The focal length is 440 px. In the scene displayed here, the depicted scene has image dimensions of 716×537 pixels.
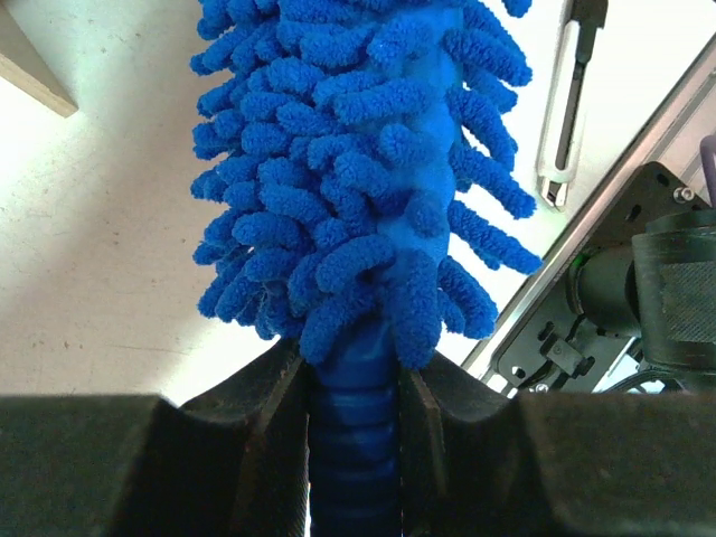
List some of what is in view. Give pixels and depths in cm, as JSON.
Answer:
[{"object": "duster", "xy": [358, 168], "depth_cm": 9.7}]

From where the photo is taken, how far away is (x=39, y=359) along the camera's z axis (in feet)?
0.954

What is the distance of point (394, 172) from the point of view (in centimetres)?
10.2

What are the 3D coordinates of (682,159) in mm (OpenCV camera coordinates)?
(251, -84, 336)

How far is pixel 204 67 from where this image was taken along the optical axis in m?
0.129

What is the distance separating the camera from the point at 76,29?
0.300m

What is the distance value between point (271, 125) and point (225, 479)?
3.30 inches

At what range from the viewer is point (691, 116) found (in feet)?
1.108

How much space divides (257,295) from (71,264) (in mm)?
240

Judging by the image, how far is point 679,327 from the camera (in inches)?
7.94

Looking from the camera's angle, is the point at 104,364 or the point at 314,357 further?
the point at 104,364

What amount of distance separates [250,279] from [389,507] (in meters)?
0.065

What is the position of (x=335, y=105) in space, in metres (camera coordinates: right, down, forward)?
(-0.005, -0.037, 0.101)

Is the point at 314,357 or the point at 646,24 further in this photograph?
the point at 646,24

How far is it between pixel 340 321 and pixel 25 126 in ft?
1.025

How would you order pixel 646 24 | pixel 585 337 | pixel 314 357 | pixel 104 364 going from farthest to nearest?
pixel 646 24 → pixel 585 337 → pixel 104 364 → pixel 314 357

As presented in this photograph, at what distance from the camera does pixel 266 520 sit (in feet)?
0.229

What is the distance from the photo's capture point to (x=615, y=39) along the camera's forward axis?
0.334 meters
